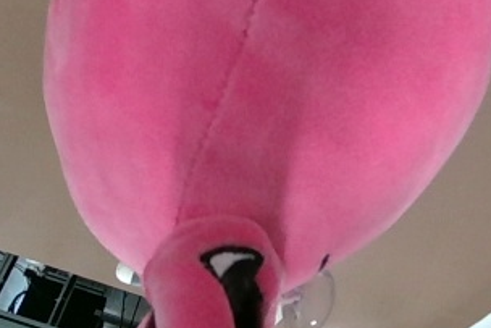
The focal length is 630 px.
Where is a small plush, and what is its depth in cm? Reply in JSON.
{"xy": [276, 7], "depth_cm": 16.1}
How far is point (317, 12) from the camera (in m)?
0.16
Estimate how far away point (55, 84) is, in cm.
18.2
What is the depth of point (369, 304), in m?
1.08
